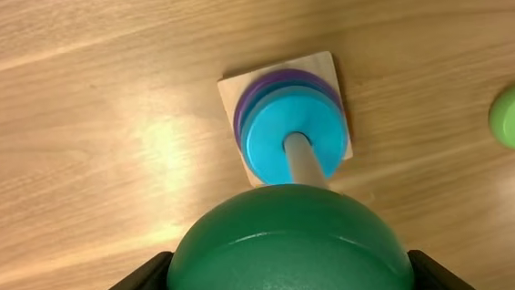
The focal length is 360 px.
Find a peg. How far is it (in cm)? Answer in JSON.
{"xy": [305, 160], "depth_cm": 17.0}
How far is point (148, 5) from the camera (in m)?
0.247
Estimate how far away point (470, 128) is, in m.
0.299
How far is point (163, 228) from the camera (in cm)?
30.4
